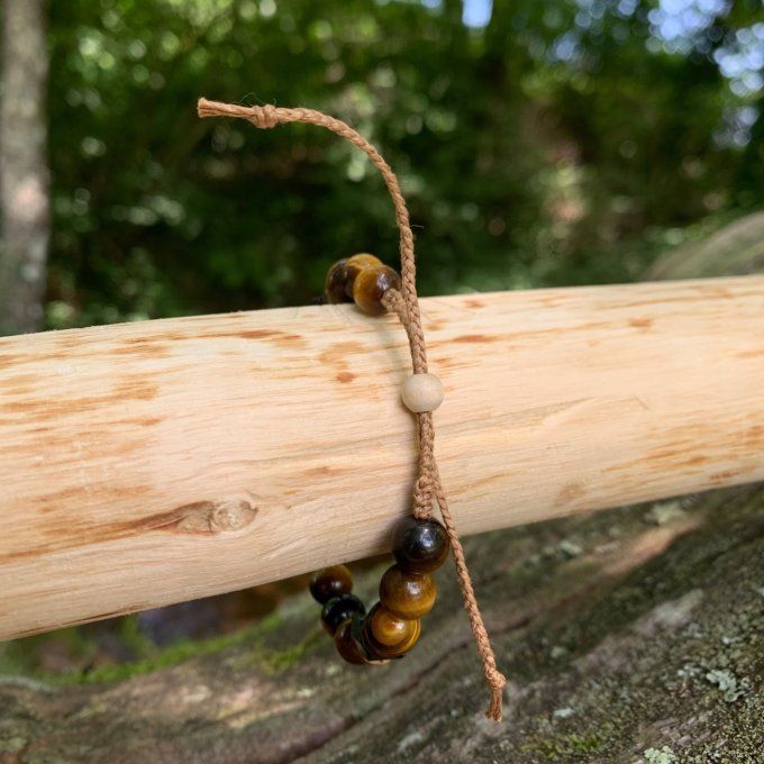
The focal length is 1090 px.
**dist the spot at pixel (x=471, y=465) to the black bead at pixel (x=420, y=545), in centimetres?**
The distance is about 1.7 cm.

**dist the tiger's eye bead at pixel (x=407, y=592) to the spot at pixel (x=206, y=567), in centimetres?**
The distance is about 3.7 cm.

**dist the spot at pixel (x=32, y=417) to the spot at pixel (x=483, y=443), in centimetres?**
The distance is about 7.6 cm.

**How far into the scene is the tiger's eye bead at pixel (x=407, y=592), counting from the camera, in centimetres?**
The camera is 19.3 cm from the tiger's eye bead at pixel (x=407, y=592).

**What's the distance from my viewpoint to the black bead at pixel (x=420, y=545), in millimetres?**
Roughly 185 mm.

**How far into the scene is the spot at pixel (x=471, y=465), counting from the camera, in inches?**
Roughly 7.5 in.

